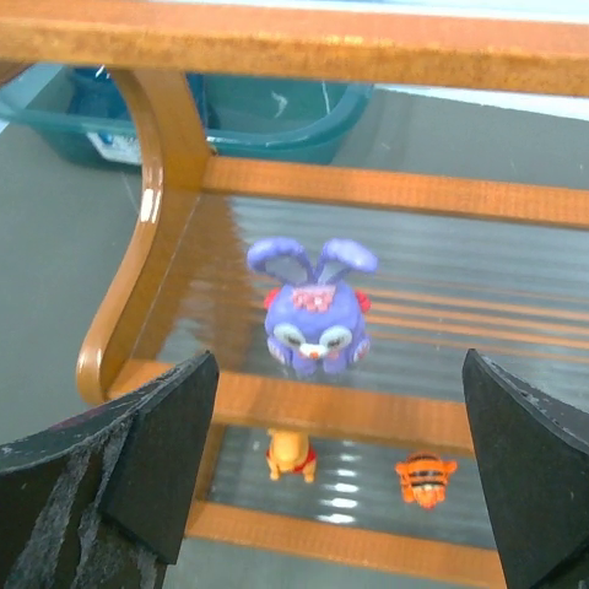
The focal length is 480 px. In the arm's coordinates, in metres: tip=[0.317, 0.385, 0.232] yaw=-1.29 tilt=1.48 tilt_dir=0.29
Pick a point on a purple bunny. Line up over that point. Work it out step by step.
Purple bunny: at (315, 324)
Where the gripper would land: (348, 424)
Gap right in the picture ~ -0.009 m
Gap up in the picture ~ 0.020 m
Picture right, in the arm's axes = (cos(yaw), sin(yaw)) = (cos(-1.29), sin(-1.29)) = (0.277, -0.961)
Picture up, in the arm's axes = (-sin(yaw), cos(yaw)) = (0.961, 0.277)
Move = gap right * picture right + gap up * picture up = -0.009 * (0.277, -0.961) + 0.020 * (0.961, 0.277) = (0.017, 0.014) m
New position = tip + move = (0.317, 0.385) + (0.017, 0.014) = (0.334, 0.399) m
Length of the move = sqrt(0.017**2 + 0.014**2) = 0.022 m
Lined up before moving (within 0.02 m)? 0.022 >= 0.02, so no
